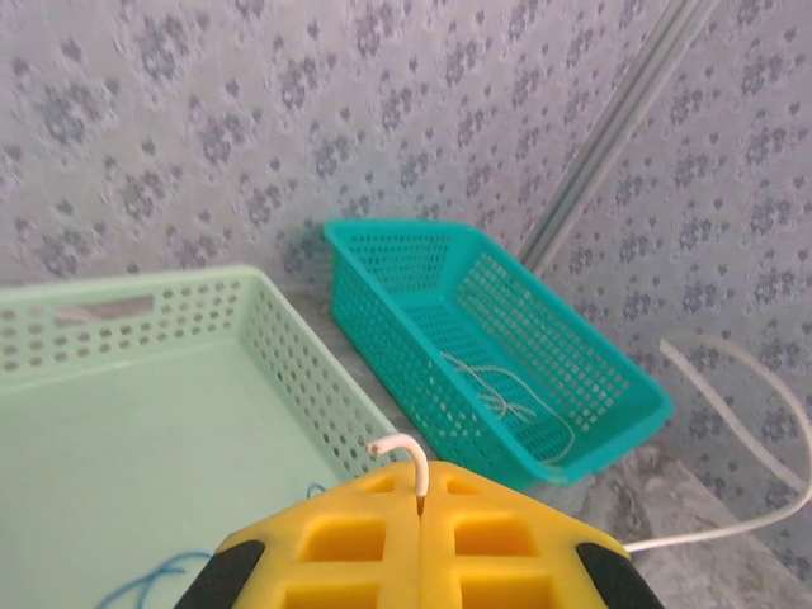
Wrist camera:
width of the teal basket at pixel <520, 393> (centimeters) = 34.7
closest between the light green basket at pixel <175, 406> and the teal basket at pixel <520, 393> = light green basket
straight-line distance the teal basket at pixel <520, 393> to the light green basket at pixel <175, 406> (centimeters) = 38.1
